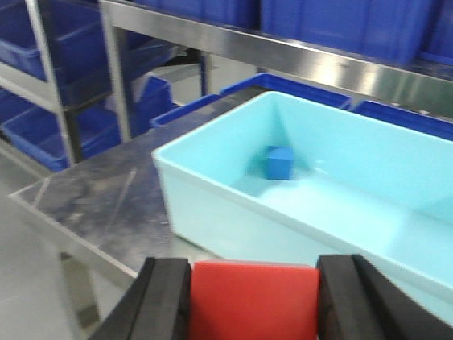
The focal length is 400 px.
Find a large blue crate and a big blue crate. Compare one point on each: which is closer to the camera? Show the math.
Large blue crate: pixel (231, 10), depth ≈ 85.3 cm
Big blue crate: pixel (383, 26), depth ≈ 70.8 cm
Compare the depths: 70.8 < 85.3
Closer to the camera: big blue crate
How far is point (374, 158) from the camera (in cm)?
49.4
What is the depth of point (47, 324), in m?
1.212
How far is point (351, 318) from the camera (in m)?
0.086
